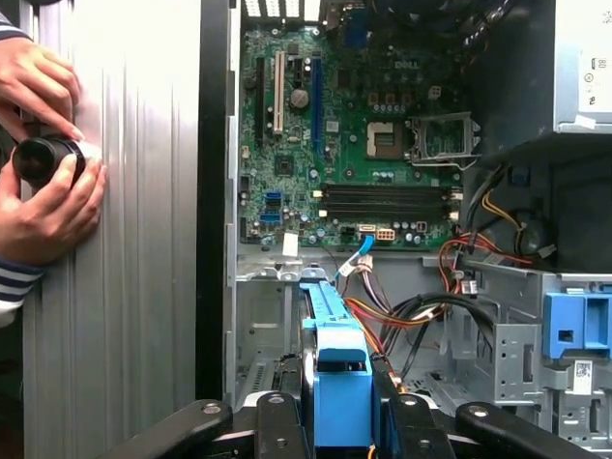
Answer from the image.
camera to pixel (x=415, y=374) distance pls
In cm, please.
43.6cm
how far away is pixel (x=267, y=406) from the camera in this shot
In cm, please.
10.7cm
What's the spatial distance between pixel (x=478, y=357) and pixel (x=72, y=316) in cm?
45.1cm
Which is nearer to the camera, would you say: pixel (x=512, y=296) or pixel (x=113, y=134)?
pixel (x=512, y=296)
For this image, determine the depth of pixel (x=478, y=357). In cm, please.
38.5cm
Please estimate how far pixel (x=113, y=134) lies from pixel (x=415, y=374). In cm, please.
44.3cm
